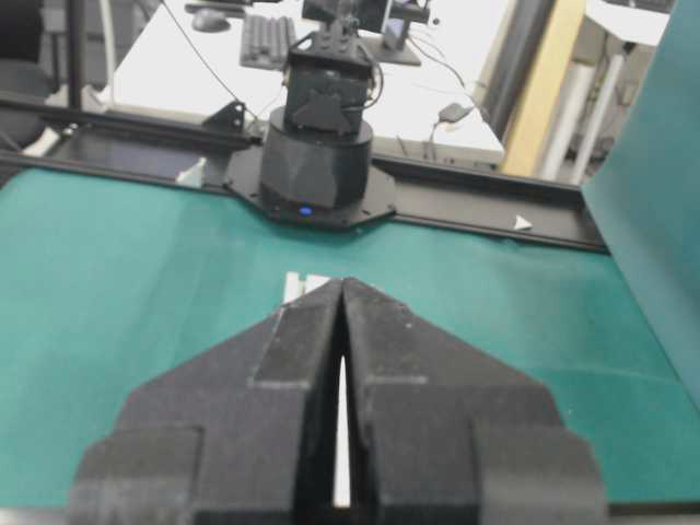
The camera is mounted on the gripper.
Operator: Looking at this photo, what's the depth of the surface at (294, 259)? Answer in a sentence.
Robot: Seen from the camera, the surface at (294, 259) lies at a depth of 614 mm.
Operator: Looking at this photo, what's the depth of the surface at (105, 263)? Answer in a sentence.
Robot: Seen from the camera, the surface at (105, 263) lies at a depth of 556 mm.
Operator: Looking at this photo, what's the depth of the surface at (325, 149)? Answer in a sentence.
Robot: Seen from the camera, the surface at (325, 149) lies at a depth of 604 mm.
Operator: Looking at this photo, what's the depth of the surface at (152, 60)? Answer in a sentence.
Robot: Seen from the camera, the surface at (152, 60) lies at a depth of 1039 mm.
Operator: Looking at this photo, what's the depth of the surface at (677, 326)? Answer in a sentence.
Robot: Seen from the camera, the surface at (677, 326) lies at a depth of 574 mm.
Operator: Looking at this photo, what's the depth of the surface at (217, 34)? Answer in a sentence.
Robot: Seen from the camera, the surface at (217, 34) lies at a depth of 1186 mm.
